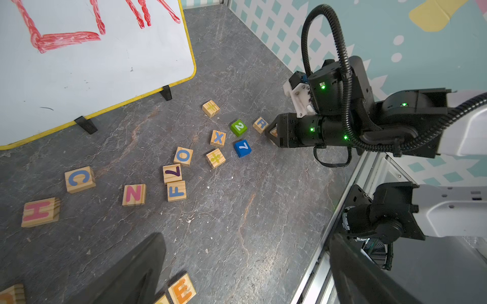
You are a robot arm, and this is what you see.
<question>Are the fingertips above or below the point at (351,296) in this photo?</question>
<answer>above</answer>
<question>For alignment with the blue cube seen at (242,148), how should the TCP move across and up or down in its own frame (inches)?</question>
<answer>left: 0.2, then down: 3.4</answer>
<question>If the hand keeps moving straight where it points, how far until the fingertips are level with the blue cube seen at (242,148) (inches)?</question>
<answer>10.9</answer>
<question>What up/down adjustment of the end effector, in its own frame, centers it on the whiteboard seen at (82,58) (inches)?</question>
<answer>up: 3.3</answer>
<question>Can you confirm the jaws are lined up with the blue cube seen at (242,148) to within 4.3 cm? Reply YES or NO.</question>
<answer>NO</answer>
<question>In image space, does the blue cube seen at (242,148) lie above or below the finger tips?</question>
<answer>above</answer>
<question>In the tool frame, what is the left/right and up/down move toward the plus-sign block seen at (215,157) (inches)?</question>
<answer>left: 2.4, then down: 3.5</answer>
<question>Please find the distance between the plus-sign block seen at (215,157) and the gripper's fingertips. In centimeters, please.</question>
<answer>26.5</answer>
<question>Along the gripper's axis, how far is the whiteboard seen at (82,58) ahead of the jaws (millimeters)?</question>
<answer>233</answer>
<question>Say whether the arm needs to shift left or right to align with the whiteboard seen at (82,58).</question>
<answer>left</answer>
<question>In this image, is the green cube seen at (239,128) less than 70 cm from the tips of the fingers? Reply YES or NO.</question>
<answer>YES</answer>
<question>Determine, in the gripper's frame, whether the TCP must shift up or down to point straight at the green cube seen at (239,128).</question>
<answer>down</answer>
